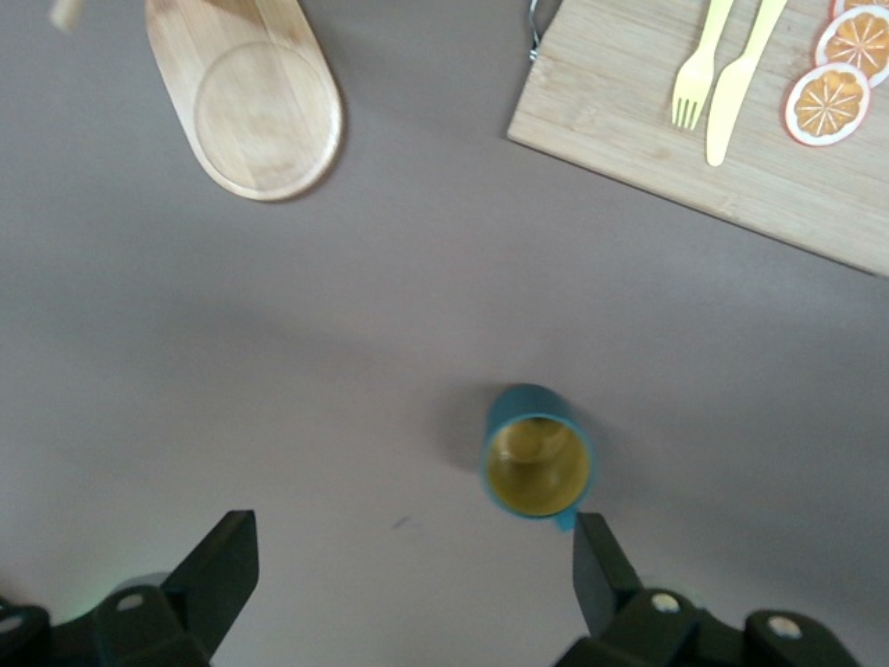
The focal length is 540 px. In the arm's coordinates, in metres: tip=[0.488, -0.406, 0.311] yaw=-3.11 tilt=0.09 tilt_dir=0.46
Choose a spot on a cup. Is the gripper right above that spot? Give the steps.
Cup: pixel (538, 457)
Spot straight below the gripper: (468, 363)
Offset right in the image ≈ 0.061 m
Offset up in the image ≈ -0.078 m
Image right, in the arm's axes = (cos(yaw), sin(yaw)) = (cos(-3.11), sin(-3.11)) = (-1.000, -0.032)
Image up, in the arm's axes = (-sin(yaw), cos(yaw)) = (0.032, -1.000)
Move = offset right × image right + offset up × image up = 0.061 × (-1.000, -0.032) + (-0.078) × (0.032, -1.000) = (-0.063, 0.076) m
Goal = tip + move = (0.488, -0.406) + (-0.063, 0.076) = (0.425, -0.330) m
Distance to move = √((-0.063)² + 0.076²) = 0.099 m
Lined up (within 0.02 m)? 0.099 ≥ 0.02, so no
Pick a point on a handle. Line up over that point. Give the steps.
Handle: pixel (764, 34)
Spot straight below the gripper: (468, 363)
Offset right in the image ≈ 0.226 m
Offset up in the image ≈ 0.255 m
Image right, in the arm's axes = (cos(yaw), sin(yaw)) = (cos(-3.11), sin(-3.11)) = (-1.000, -0.032)
Image up, in the arm's axes = (-sin(yaw), cos(yaw)) = (0.032, -1.000)
Move = offset right × image right + offset up × image up = 0.226 × (-1.000, -0.032) + 0.255 × (0.032, -1.000) = (-0.218, -0.262) m
Goal = tip + move = (0.488, -0.406) + (-0.218, -0.262) = (0.270, -0.668) m
Distance to move = √((-0.218)² + (-0.262)²) = 0.341 m
Lined up before moving (within 0.02 m)? 0.341 ≥ 0.02, so no
